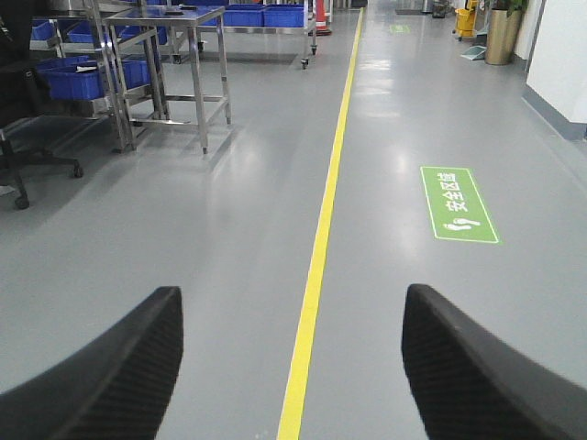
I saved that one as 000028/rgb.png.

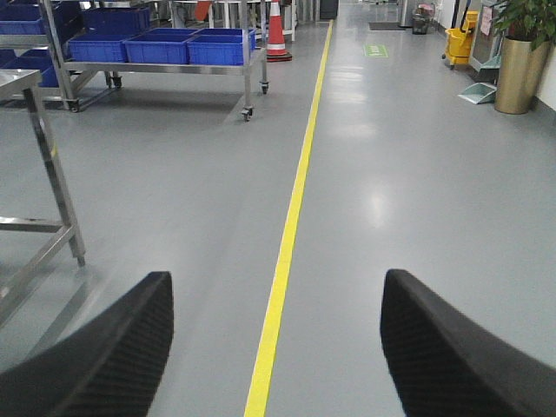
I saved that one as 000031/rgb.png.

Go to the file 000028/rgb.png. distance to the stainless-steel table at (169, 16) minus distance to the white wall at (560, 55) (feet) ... -2.0
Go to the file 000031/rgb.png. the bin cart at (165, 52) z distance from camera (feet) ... 9.2
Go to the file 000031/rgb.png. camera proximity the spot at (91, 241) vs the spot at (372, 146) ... spot at (91, 241)
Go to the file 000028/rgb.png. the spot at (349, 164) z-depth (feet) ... 8.8
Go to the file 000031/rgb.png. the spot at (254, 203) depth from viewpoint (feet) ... 7.4
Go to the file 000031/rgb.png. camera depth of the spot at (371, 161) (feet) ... 8.8
